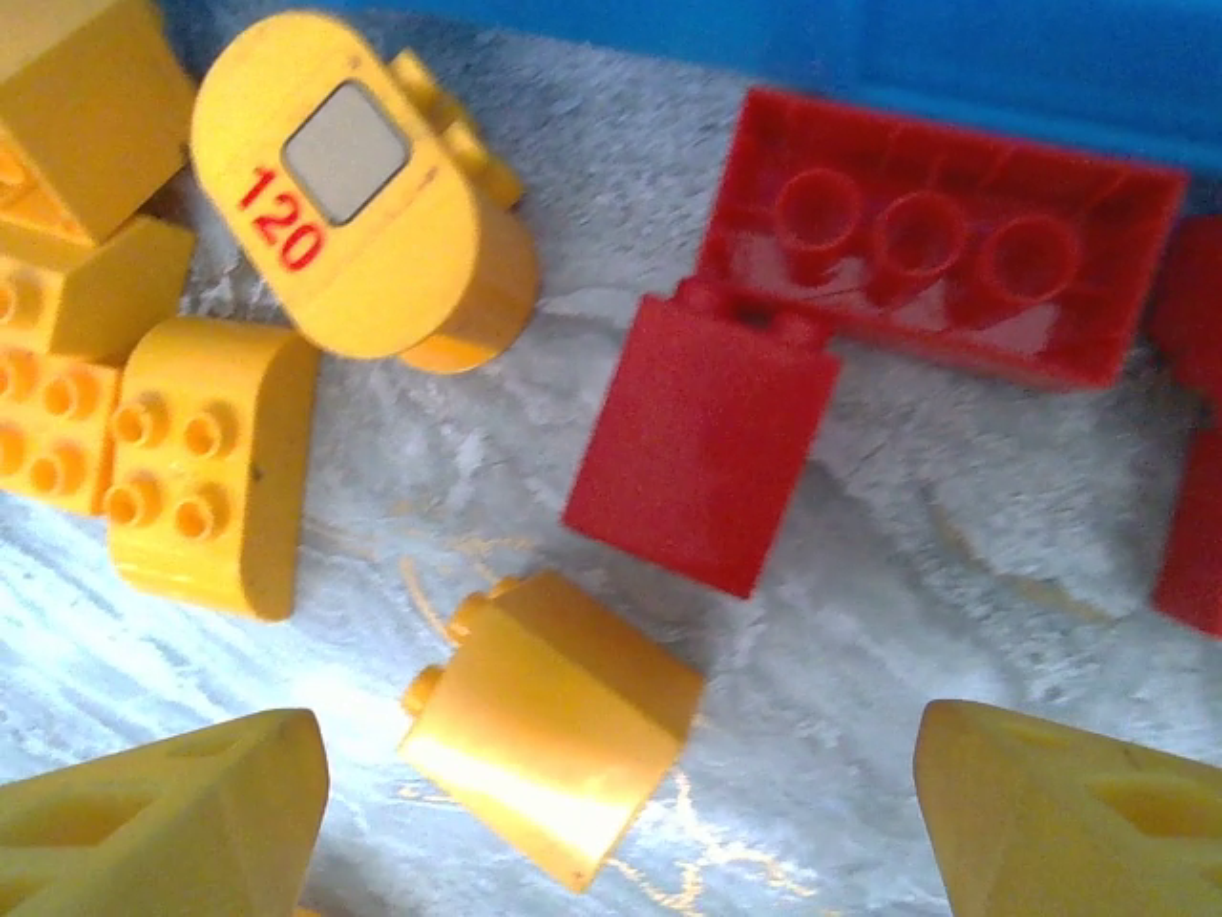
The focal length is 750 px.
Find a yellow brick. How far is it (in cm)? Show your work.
Pixel: (545, 755)
Edges: (452, 651), (652, 792)
Size in the image = √((652 − 452)² + (792 − 651)²) = 245 px
Actual size ≈ 3.9 cm
Distance from the camera = focal length × actual size / size in the image = 750 × 3.9 / 245 = 11.9 cm
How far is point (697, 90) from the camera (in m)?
0.141
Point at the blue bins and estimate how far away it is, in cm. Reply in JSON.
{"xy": [764, 39], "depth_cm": 10.3}
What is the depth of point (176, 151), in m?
0.156
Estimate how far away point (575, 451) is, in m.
0.148
